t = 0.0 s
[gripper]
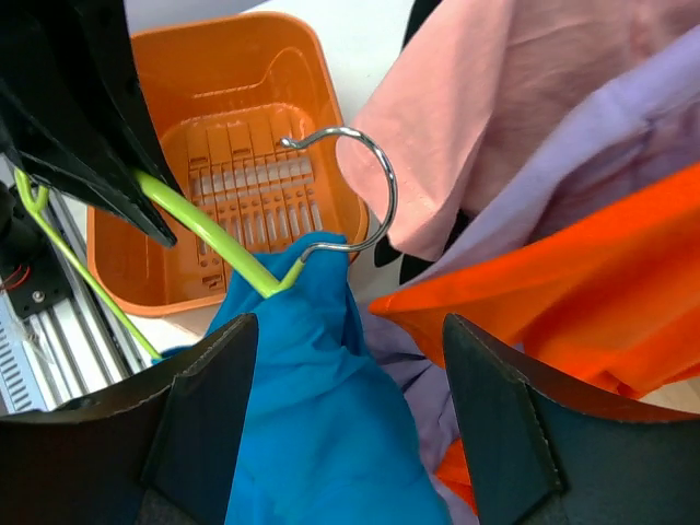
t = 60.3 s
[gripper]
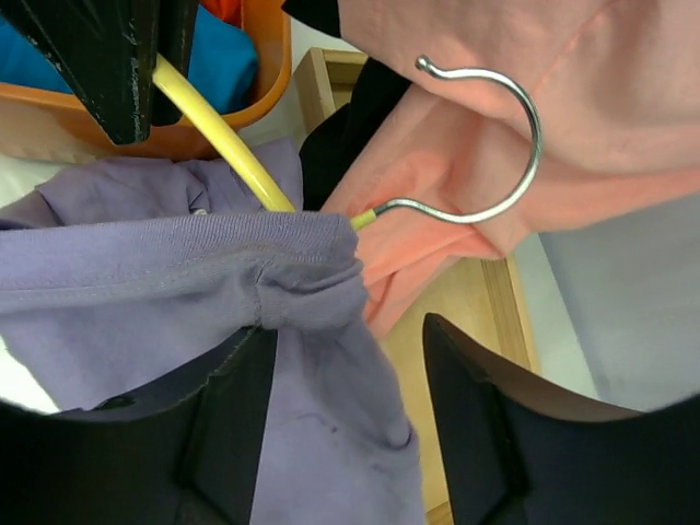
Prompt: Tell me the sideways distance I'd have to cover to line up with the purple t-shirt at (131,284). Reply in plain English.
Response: My estimate is 6.7 centimetres left.

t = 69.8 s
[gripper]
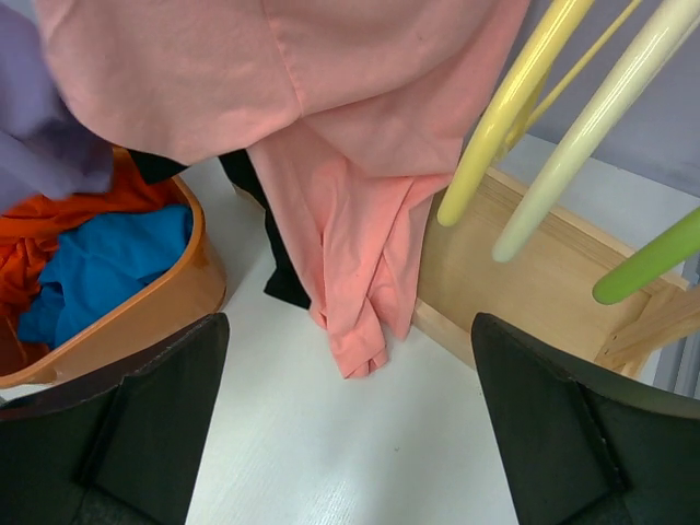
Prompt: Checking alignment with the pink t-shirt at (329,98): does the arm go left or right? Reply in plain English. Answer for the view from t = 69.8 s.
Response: My answer: left.

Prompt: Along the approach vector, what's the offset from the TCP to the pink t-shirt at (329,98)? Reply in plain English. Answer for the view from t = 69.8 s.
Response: Estimated 26.0 centimetres.

